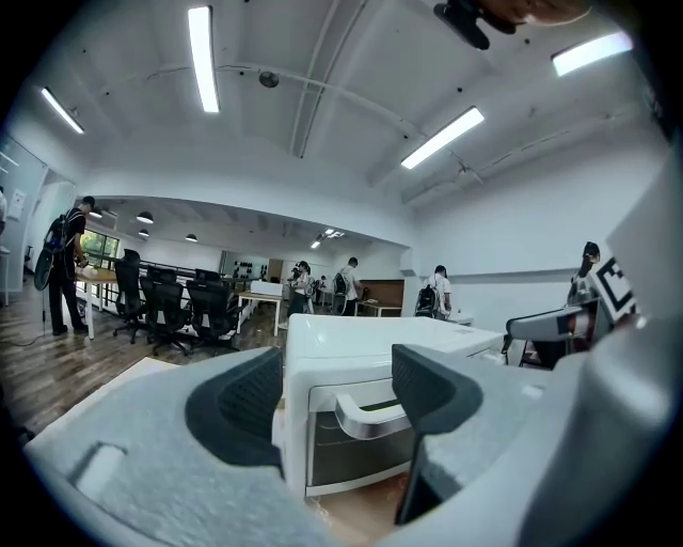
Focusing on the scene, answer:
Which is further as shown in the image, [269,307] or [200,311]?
[269,307]

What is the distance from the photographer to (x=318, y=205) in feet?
9.066

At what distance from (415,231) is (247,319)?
180.09 inches

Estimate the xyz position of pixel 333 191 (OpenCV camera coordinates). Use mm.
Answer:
(-124, -1495, 2876)

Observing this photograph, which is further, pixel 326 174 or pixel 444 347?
pixel 326 174

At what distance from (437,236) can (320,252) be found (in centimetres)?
334.8

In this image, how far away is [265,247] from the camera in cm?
441.4

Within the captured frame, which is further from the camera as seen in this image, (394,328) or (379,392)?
(394,328)

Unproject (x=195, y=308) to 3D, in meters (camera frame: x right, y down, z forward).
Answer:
(-1.670, 0.440, 1.470)

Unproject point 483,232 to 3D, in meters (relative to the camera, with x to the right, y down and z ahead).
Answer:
(2.372, -0.627, 2.094)

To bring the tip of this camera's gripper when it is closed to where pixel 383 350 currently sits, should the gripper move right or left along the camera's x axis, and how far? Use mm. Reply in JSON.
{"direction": "right", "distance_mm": 47}

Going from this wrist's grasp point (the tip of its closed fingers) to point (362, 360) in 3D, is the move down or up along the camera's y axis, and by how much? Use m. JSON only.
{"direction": "down", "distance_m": 0.043}

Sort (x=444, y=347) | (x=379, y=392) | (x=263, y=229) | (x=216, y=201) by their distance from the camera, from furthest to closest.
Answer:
(x=263, y=229) → (x=216, y=201) → (x=444, y=347) → (x=379, y=392)

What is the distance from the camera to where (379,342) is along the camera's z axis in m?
0.220

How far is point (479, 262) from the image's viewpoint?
7.072 feet

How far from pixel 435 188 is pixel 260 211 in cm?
325.7

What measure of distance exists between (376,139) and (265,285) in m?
3.336

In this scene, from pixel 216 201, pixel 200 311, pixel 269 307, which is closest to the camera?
pixel 200 311

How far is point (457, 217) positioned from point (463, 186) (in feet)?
2.034

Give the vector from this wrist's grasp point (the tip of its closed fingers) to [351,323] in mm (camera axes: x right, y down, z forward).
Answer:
(17, 60, 225)

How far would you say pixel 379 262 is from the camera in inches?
194.73

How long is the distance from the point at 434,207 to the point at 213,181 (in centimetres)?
428.2

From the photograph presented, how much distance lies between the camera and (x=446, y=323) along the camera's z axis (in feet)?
1.219

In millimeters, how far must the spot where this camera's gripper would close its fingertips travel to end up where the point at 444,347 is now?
180

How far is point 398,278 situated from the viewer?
4.101 metres

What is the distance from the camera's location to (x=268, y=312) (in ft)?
15.888

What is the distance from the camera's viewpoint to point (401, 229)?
11.244 feet
